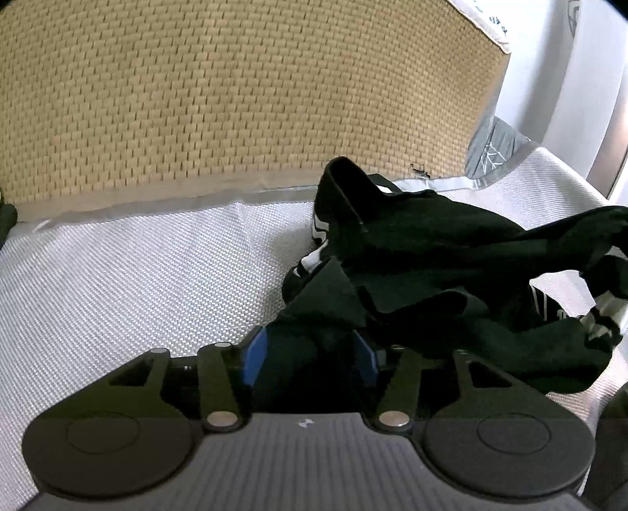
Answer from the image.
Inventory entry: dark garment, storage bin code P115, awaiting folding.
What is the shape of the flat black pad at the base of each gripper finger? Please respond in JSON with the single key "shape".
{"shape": "round"}
From where the camera is, is the white woven sheet @ (137, 275) the more distant one compared to the surface at (258, 151)? Return a boolean.
False
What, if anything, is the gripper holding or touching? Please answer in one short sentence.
The gripper is holding a piece of black fabric with white markings.
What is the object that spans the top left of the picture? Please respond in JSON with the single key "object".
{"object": "tan woven mat"}
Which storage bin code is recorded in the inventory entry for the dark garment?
Bin code P115
Which is closer: the surface at (517, 98), the surface at (114, 300)? Tell me briefly.
Pretty sure it's the surface at (114, 300).
